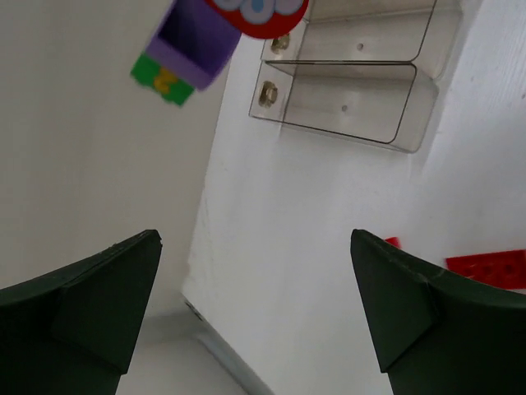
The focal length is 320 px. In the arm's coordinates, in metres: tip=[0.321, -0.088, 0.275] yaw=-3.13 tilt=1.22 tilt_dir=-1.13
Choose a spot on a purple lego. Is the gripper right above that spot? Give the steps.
Purple lego: pixel (194, 43)
Where the gripper would land: (453, 240)
Gap right in the image ≈ -0.009 m
Gap up in the image ≈ 0.090 m
Image right, in the arm's axes = (cos(yaw), sin(yaw)) = (cos(-3.13), sin(-3.13)) = (-1.000, -0.012)
Image up, in the arm's axes = (-sin(yaw), cos(yaw)) = (0.012, -1.000)
Move = gap right · image right + gap up · image up = -0.009 · (-1.000, -0.012) + 0.090 · (0.012, -1.000) = (0.010, -0.090) m
New position = tip + move = (0.321, -0.088) + (0.010, -0.090) = (0.331, -0.178) m
Length of the move = √(0.010² + (-0.090)²) = 0.091 m
Lined up (within 0.02 m)? 0.091 ≥ 0.02, so no
